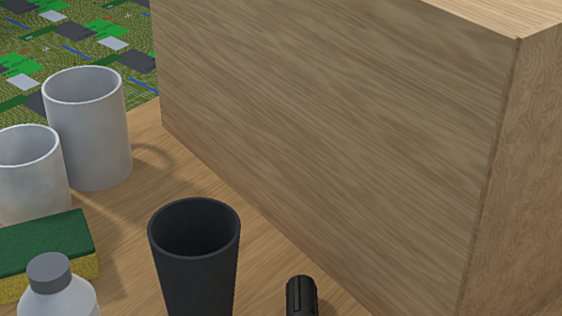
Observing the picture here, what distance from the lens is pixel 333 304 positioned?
0.621m

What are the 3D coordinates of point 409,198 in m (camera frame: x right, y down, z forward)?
(0.094, 0.030, 0.515)

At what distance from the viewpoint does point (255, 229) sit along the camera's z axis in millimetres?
702

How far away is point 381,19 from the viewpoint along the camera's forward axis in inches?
18.57

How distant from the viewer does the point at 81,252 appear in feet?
2.023

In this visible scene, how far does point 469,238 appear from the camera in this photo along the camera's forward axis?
0.479 meters

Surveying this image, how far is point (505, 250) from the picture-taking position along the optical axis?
51.7 cm

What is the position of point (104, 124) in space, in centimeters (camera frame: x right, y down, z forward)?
(-18.3, -3.5, 71.0)

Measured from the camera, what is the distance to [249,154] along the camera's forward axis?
2.276ft

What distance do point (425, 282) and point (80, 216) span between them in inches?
12.90

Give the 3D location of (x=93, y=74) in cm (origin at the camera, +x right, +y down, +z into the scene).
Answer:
(-20.7, -9.2, 75.5)

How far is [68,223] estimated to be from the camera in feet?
2.127

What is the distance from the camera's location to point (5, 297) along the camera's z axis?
60.7cm

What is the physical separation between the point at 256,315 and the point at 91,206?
231 mm
